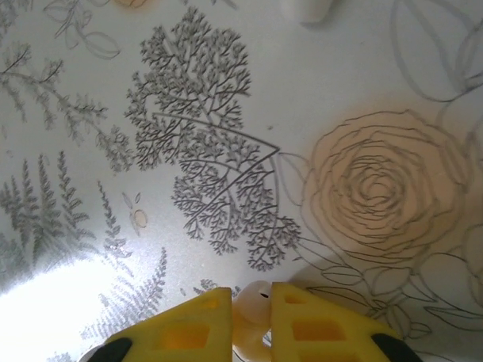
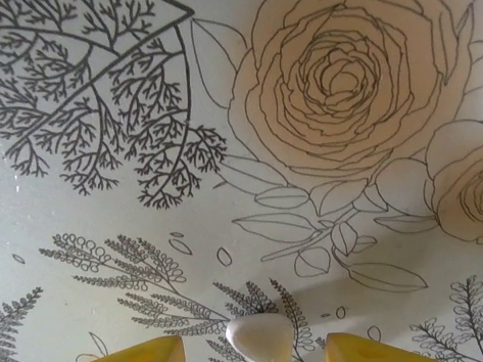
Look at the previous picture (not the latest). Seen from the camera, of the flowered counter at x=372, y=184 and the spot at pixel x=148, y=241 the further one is the spot at pixel x=148, y=241.
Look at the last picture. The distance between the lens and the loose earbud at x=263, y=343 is 4 inches.
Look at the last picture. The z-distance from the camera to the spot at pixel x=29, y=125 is 3 inches.
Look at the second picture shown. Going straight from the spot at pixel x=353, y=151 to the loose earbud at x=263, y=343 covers 2 inches.
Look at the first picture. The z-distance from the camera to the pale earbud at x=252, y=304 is 4 inches.
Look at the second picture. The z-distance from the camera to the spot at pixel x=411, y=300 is 4 inches.
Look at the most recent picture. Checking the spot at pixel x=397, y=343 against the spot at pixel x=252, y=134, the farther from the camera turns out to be the spot at pixel x=397, y=343.
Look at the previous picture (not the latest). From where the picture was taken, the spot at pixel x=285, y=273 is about 4 inches away.
